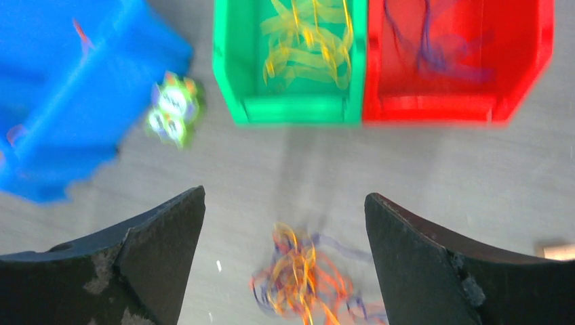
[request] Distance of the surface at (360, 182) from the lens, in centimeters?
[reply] 29.8 centimeters
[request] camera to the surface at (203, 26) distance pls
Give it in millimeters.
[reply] 319 millimeters
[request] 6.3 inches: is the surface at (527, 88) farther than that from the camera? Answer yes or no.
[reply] yes
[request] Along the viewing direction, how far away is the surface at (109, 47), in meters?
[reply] 0.224 meters
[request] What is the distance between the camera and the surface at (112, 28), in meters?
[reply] 0.215 meters
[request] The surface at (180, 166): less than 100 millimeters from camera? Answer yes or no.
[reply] no
